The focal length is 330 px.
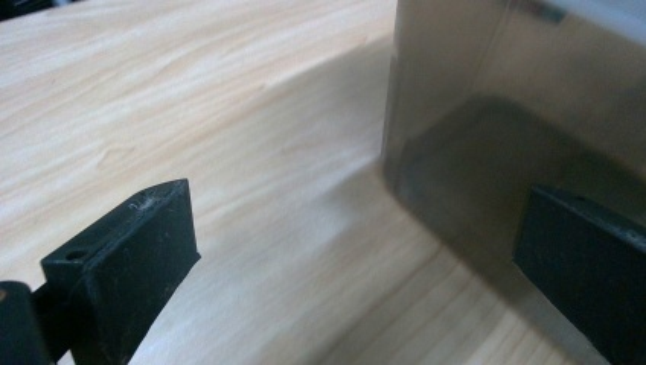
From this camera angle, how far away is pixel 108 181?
0.591 ft

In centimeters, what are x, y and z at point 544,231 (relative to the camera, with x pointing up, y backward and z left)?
(-1.2, -7.6, -5.2)

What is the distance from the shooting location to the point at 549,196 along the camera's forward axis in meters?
0.074

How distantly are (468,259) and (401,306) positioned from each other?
41mm

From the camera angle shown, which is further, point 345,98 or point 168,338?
point 345,98

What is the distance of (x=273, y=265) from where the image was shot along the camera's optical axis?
15.6cm

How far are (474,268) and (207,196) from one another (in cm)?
13.9

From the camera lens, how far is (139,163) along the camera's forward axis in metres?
0.187

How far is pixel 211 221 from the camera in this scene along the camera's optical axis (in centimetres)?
16.8

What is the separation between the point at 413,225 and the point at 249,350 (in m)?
0.096

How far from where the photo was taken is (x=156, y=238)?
70 millimetres

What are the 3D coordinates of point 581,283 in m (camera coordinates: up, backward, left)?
(-0.021, -0.069, -0.055)

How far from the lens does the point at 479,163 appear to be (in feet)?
0.353

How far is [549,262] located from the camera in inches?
2.98

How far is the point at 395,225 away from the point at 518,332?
0.226 ft

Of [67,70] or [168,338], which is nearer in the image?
[168,338]

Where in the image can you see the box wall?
(517, 107)
